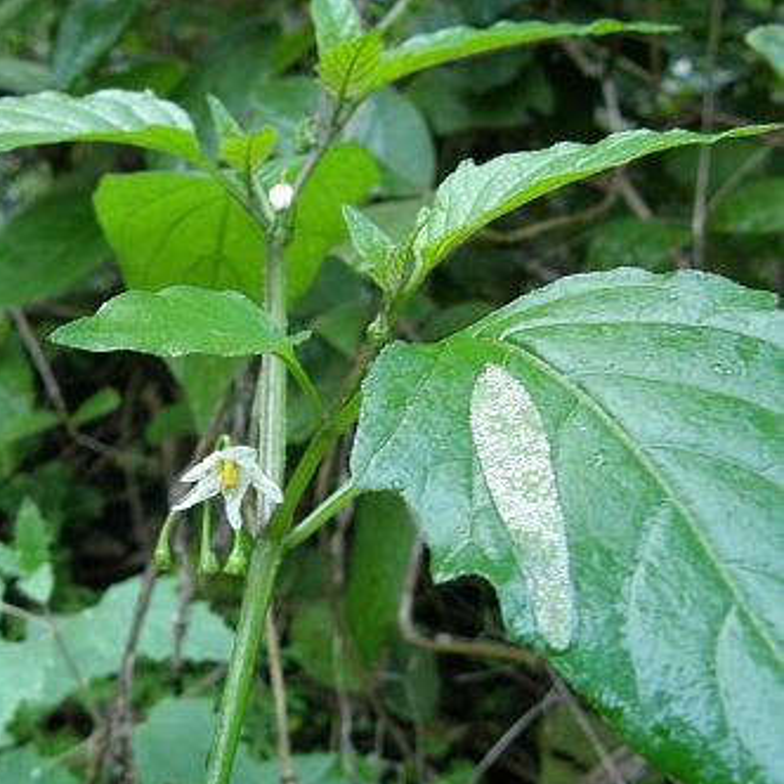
- What depth does the camera see the green leaf at pixel <48, 128> at?
- 8.1 in
- What depth does the camera see the large green leaf at pixel <527, 183> at?
- 6.8 in
- What depth does the camera see the vertical stem at pixel <242, 638> at?
- 6.8 in
- What depth does the camera see the green plant stem at pixel <275, 374> at?
- 7.5 in
- Find the real distance, not the image one, between the green plant stem at pixel <275, 374> and the vertical stem at pixel <242, 638>.
- 1.3 in
